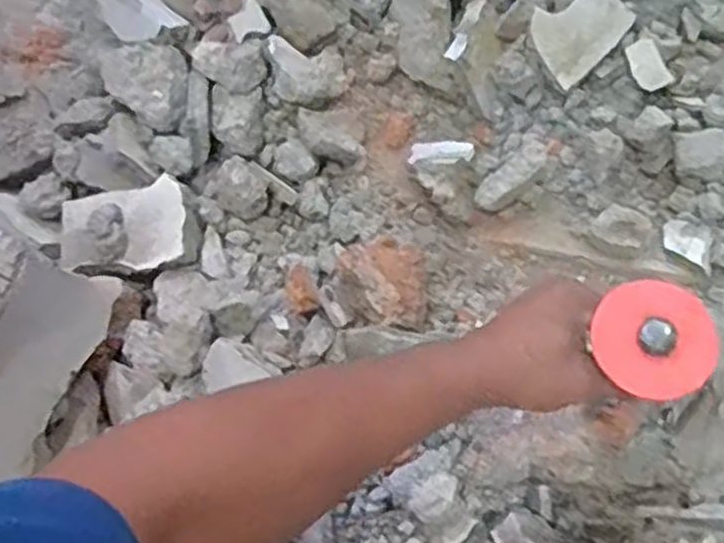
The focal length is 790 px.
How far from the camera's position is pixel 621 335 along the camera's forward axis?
0.50 meters

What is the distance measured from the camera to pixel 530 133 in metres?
0.85

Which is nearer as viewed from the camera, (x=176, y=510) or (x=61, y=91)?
(x=176, y=510)

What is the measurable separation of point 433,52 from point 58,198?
0.42 meters

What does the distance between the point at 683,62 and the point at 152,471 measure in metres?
0.71

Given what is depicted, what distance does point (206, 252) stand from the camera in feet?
2.60

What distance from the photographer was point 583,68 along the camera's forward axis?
0.81 meters

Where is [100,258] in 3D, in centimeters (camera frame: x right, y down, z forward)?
(-24.8, -1.2, 76.1)

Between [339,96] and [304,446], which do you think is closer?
[304,446]

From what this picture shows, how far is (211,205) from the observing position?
813 mm

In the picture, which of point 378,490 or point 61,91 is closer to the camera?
point 378,490

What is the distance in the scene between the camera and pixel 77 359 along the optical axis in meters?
0.66

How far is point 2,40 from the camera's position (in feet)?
3.11

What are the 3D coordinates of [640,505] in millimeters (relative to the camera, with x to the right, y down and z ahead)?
(250, 210, 696)

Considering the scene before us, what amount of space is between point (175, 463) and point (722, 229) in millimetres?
653

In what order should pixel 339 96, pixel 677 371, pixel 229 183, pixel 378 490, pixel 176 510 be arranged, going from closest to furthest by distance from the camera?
pixel 176 510 → pixel 677 371 → pixel 378 490 → pixel 229 183 → pixel 339 96

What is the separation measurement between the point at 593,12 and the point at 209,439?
2.042 ft

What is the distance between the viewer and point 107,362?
742mm

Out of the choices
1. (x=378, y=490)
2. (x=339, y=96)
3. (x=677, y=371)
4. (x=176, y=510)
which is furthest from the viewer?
(x=339, y=96)

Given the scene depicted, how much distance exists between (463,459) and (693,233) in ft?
1.12

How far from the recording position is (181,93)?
82.8 centimetres

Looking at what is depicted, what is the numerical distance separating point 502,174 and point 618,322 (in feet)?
1.16

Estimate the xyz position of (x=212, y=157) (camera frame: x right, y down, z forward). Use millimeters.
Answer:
(-155, -118, 829)
